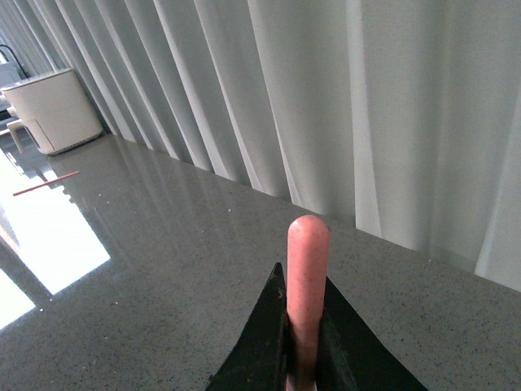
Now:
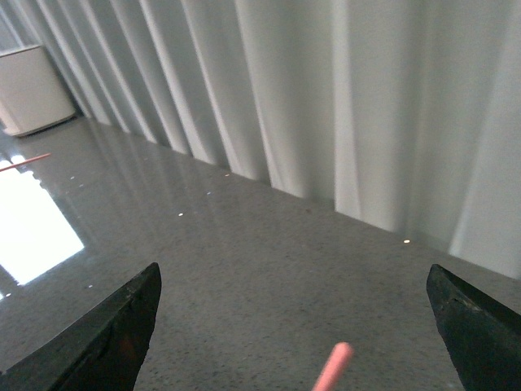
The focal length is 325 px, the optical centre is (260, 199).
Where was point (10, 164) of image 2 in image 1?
[43, 181]
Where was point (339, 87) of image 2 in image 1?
[357, 108]
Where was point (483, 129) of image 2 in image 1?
[505, 149]
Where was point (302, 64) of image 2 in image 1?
[319, 85]
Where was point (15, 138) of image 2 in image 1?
[47, 156]
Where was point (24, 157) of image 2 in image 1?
[56, 174]
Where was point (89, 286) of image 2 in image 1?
[116, 302]
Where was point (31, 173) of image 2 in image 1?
[61, 189]
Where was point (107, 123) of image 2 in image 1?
[132, 140]
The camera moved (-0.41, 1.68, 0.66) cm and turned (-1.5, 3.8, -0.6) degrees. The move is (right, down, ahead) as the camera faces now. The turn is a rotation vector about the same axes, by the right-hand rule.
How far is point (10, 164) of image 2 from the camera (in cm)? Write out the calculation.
Same point in image 1: (43, 181)
Lens distortion: small
Corrected for the turn = (43, 181) rotated by (1.5, -3.8, 0.6) degrees = (10, 169)
Disparity in y = 169 − 164 = 5 px, too small to triangulate
Estimated depth ≈ 107.7 cm
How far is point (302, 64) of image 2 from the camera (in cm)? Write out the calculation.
Same point in image 1: (319, 85)
Lens distortion: small
Corrected for the turn = (319, 85) rotated by (1.5, -3.8, 0.6) degrees = (299, 77)
Disparity in y = 77 − 64 = 13 px
Pixels from centre = 77 − 199 = -122 px
Depth = (focal length × move down − pixels from centre × move ahead) / disparity = (325 × 1.68 − (-122) × 0.66) / 13 = (546 − (-80.52)) / 13 = 626.52 / 13 = 48.2 cm
